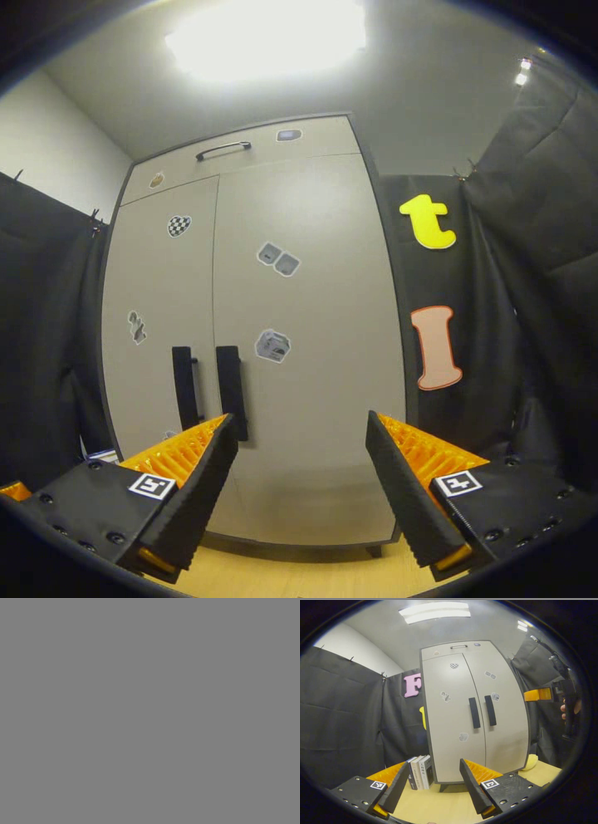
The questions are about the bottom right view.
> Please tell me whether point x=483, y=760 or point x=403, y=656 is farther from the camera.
point x=403, y=656
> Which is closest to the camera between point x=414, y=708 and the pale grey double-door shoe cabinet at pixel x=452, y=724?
the pale grey double-door shoe cabinet at pixel x=452, y=724
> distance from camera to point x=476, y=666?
about 46.6 cm
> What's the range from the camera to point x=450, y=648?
about 53.0 cm
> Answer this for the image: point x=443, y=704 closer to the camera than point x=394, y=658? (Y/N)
Y
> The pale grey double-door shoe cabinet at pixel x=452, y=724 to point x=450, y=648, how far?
about 54.6 cm
